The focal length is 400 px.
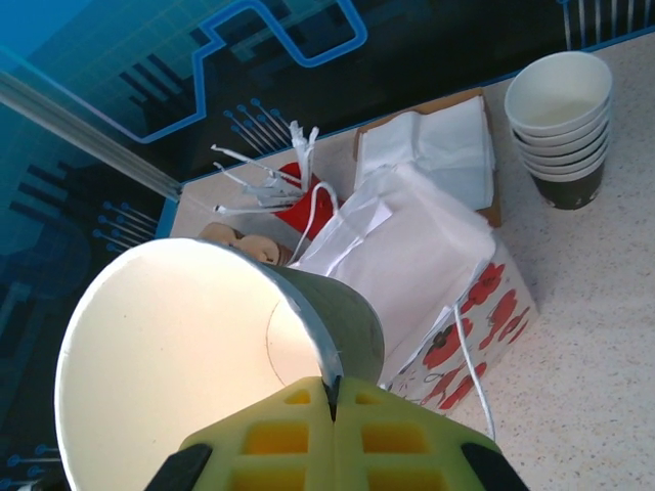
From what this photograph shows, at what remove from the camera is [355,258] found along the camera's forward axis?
360 millimetres

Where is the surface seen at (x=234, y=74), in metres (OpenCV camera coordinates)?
(-0.170, -0.317, 0.719)

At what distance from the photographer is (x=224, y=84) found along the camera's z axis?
741 mm

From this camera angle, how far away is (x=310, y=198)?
0.618m

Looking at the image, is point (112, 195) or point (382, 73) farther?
point (112, 195)

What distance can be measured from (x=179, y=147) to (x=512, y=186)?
72.9cm

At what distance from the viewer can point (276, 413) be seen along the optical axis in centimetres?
7.2

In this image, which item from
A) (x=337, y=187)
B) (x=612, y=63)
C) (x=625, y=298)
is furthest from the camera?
(x=337, y=187)

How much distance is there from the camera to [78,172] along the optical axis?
893 mm

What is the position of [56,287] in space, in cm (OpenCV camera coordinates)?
(-56.7, 8.0, 82.6)

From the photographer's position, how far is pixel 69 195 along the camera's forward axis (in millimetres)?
870

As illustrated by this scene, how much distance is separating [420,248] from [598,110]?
0.675ft

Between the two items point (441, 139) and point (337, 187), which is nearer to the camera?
point (441, 139)

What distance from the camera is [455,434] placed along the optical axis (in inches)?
2.52

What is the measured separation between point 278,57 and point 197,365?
2.105 feet

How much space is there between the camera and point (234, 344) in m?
0.168

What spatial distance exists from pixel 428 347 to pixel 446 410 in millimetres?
209
